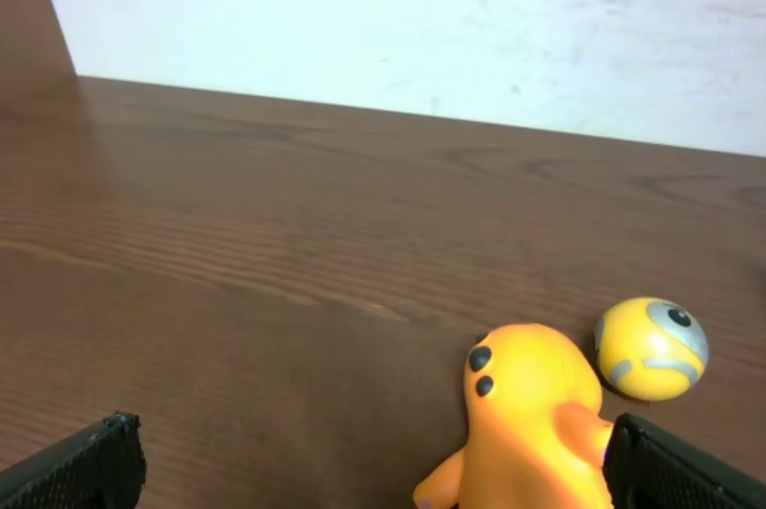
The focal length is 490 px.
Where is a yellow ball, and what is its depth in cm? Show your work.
Pixel: (652, 345)
Edges: (652, 298), (652, 400)
Apparent size = 400 - 298 = 102 px
Physical size ≈ 5.6 cm
Distance from the camera = focal length × physical size / apparent size = 490 × 5.6 / 102 = 26.9 cm
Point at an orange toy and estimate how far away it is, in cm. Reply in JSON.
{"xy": [522, 479], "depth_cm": 18.8}
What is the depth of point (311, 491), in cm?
23.7
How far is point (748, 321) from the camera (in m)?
0.339
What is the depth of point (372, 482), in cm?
24.2
